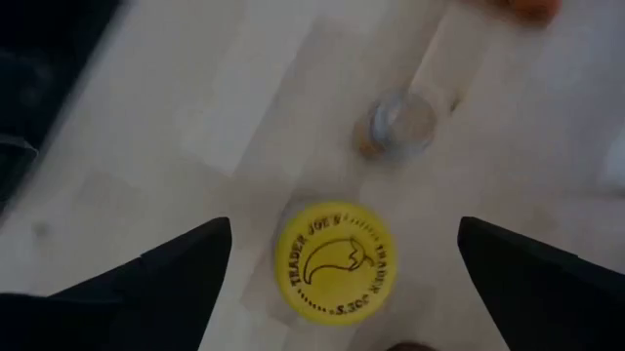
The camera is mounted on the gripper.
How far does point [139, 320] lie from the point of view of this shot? It's roughly 6.0 cm from the lens.
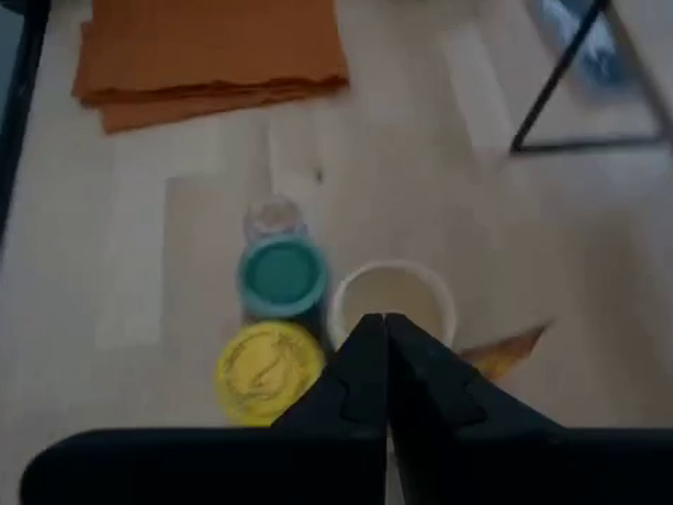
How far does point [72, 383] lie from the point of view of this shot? It's roughly 30.3 cm from the lens.
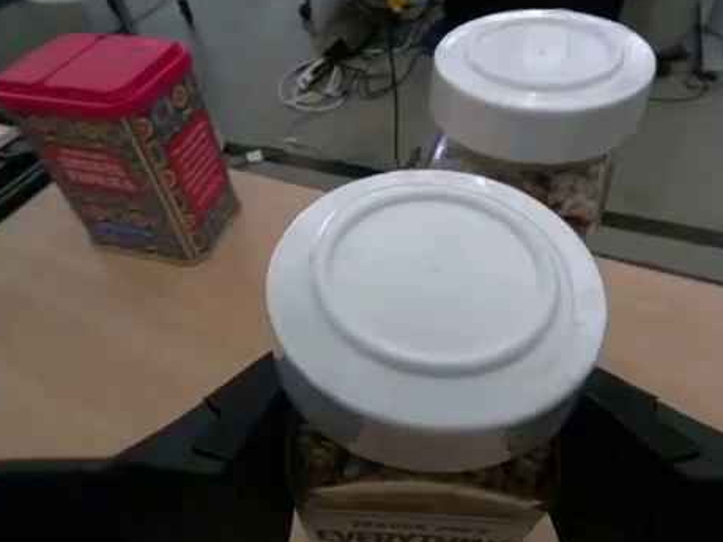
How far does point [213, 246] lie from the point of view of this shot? It's roughly 22.9 cm from the lens.
